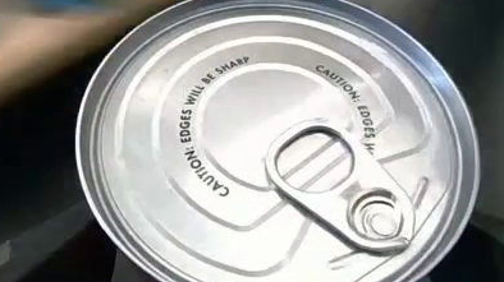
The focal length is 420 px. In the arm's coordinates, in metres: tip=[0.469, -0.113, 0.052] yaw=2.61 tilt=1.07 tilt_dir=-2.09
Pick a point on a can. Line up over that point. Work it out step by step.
Can: pixel (280, 152)
Going straight down, the gripper lands at: (269, 208)
Gap right in the picture: about 0.001 m
Gap up in the picture: about -0.003 m
Picture right, in the arm's axes = (cos(yaw), sin(yaw)) = (cos(2.61), sin(2.61)) = (-0.862, 0.507)
Picture up, in the arm's axes = (-sin(yaw), cos(yaw)) = (-0.507, -0.862)
Move = gap right * picture right + gap up * picture up = 0.001 * (-0.862, 0.507) + (-0.003) * (-0.507, -0.862) = (0.001, 0.003) m
New position = tip + move = (0.469, -0.113) + (0.001, 0.003) = (0.470, -0.110) m
Length of the move = sqrt(0.001^2 + 0.003^2) = 0.003 m
Lined up before moving (within 0.02 m)? 0.003 < 0.02, so yes
